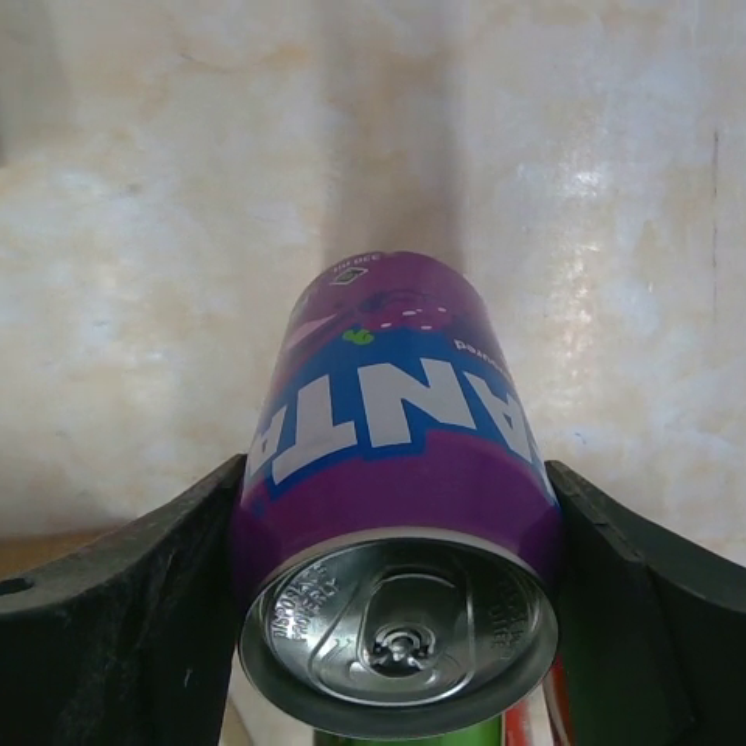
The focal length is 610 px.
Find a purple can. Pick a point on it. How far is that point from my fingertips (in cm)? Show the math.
Where the fingertips would meet: pixel (404, 461), depth ≈ 14.9 cm
Purple can: pixel (397, 519), depth ≈ 8.8 cm
Forward = object depth - fingertip depth = 8.8 - 14.9 = -6.1 cm
Right of the fingertips ≈ 0.0 cm
Down from the fingertips ≈ 0.0 cm
Distance = √(forward² + right² + down²) = √((-6.1)² + 0.0² + 0.0²) = 6.1 cm
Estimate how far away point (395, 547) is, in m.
0.09
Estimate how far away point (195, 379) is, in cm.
23.8
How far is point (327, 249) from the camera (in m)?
0.21
